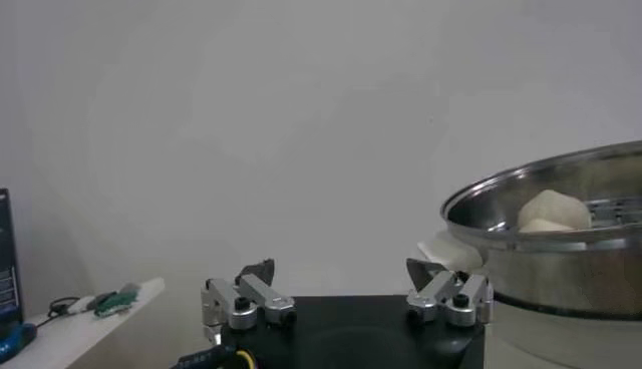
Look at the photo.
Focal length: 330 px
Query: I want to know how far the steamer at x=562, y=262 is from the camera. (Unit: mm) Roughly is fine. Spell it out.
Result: two hundred fifty-six millimetres
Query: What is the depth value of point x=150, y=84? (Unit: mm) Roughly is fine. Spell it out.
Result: six hundred fifty-six millimetres
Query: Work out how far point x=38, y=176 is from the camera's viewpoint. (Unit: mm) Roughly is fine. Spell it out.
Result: six hundred eighty-two millimetres
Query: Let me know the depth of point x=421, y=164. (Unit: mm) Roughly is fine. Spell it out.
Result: six hundred fifty-seven millimetres
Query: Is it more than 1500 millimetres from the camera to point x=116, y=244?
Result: no
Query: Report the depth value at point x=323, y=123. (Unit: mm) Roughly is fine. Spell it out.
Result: six hundred fifty-three millimetres
